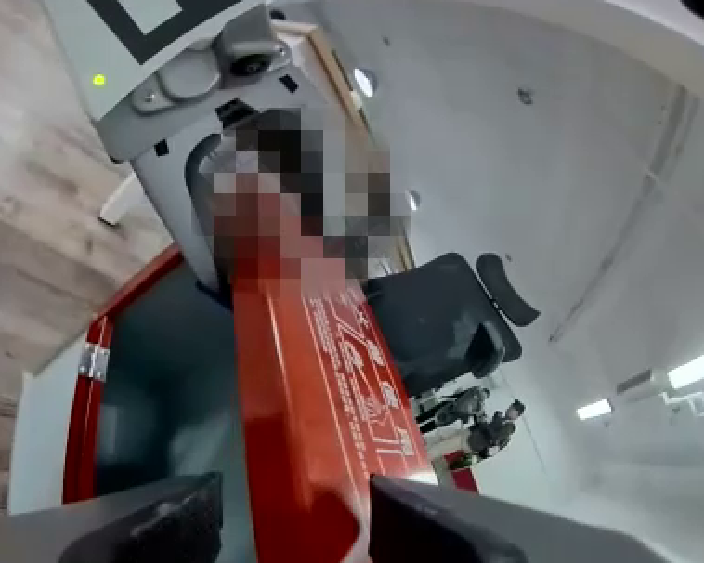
[INFO] the spot at <470, 320> camera distance (metres): 1.075
[INFO] closer one (the spot at <469, 166>, the spot at <431, 288>): spot at <431, 288>
[INFO] range to the spot at <504, 307> (metres): 1.118
[INFO] the spot at <476, 157> distance from lens (metres): 4.707
[INFO] the spot at <134, 331> camera range (metres): 0.228
[INFO] the spot at <227, 88> distance from viewpoint (metres): 0.132
[INFO] the spot at <504, 307> ↔ the spot at <476, 157> distance (metres): 4.471
